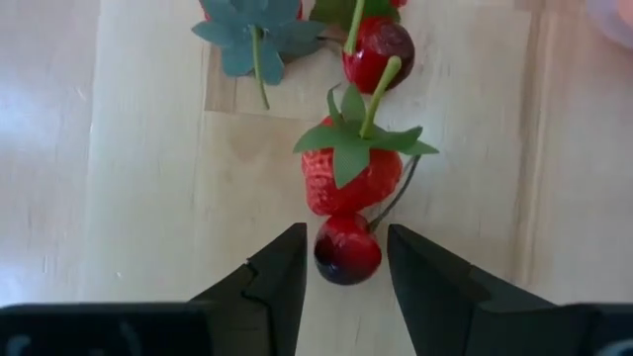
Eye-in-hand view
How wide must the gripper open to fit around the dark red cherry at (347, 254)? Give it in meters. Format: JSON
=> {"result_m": 0.020}
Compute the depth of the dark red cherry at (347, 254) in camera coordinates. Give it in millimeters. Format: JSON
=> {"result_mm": 98}
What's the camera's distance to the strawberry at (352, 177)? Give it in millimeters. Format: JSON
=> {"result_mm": 92}
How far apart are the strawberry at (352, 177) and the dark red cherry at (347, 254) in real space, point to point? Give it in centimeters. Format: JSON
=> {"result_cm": 2.4}
